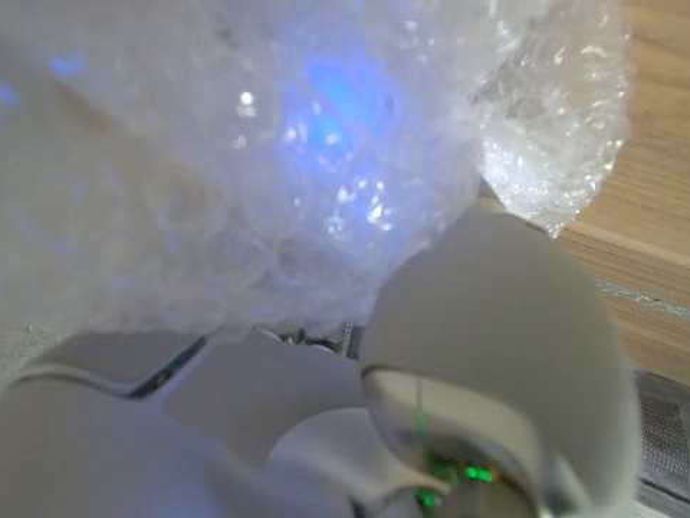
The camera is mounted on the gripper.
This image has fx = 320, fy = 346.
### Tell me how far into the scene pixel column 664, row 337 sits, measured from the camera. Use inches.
13.3 inches

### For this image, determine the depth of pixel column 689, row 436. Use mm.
447 millimetres

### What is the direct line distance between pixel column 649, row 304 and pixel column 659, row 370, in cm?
30.1 centimetres

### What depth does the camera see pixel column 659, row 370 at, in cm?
47.1 centimetres

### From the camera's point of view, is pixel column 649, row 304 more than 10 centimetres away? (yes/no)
yes

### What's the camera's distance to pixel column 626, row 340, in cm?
39.6 centimetres

